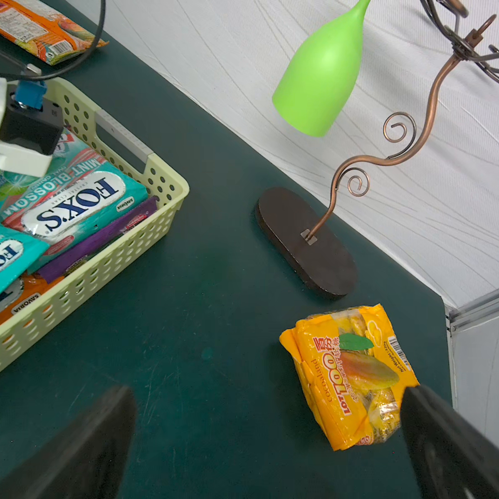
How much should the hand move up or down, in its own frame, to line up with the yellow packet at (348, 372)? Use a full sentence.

The gripper's vertical error to the yellow packet at (348, 372), expressed in its own frame, is 20.3 centimeters down.

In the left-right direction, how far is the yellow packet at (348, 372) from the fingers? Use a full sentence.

Centering the tool tip on the yellow packet at (348, 372) calls for a sideways translation of 10.2 centimeters right.

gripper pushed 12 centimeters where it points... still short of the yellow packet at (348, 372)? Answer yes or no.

Yes.

